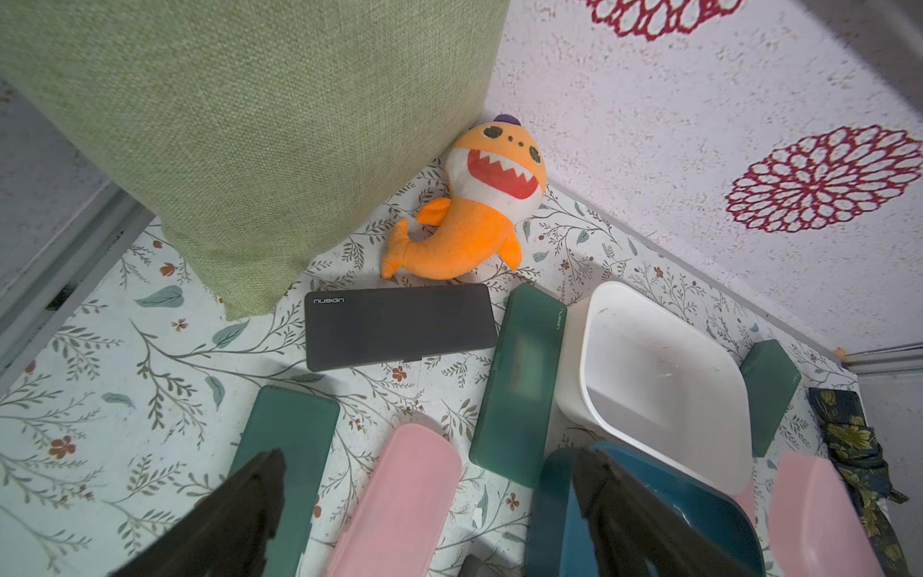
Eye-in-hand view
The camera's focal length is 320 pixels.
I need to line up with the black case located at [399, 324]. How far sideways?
3.9 centimeters to the left

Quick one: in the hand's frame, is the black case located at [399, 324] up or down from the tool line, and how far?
8.6 centimeters down

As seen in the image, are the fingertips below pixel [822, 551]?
no

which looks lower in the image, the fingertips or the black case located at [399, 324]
the fingertips

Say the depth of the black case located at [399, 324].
31.6 centimeters

